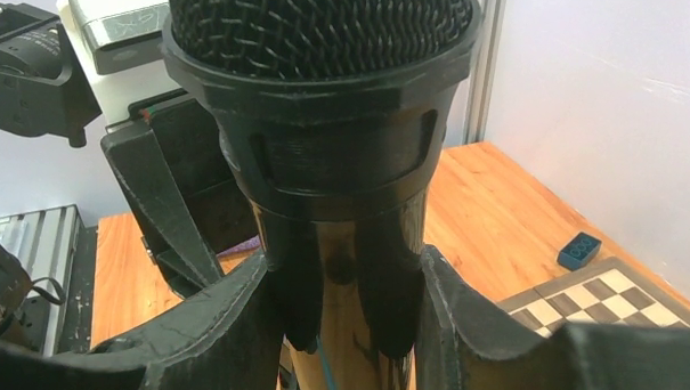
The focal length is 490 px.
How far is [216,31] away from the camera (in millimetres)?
75

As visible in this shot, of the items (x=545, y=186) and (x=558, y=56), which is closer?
(x=558, y=56)

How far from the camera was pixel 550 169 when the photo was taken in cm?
80.1

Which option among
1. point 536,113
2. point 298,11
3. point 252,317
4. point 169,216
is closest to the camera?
point 298,11

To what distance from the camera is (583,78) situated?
2.284 ft

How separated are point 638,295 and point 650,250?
0.319ft

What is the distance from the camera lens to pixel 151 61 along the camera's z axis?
216 mm

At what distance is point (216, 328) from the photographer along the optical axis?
0.082m

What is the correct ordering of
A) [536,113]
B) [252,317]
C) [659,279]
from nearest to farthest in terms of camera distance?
[252,317] < [659,279] < [536,113]

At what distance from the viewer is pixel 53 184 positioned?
76.8 cm

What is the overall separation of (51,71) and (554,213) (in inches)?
27.30

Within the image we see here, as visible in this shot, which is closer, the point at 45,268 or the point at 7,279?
the point at 7,279

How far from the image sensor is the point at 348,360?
0.108ft

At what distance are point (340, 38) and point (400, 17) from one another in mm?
10

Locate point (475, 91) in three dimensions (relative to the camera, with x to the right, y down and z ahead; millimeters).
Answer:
(249, -197, 924)

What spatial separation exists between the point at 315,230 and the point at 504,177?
0.806 meters

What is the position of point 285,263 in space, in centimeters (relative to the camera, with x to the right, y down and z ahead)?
(-1.3, 1.5, 10.9)

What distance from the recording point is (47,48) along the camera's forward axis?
0.988ft

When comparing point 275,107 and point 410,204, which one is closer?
point 275,107

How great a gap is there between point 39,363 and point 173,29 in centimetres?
6.4

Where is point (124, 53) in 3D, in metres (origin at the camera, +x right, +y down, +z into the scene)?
(-0.087, -0.056, 0.197)

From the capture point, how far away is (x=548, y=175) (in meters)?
0.807

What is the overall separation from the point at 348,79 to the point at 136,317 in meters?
0.605
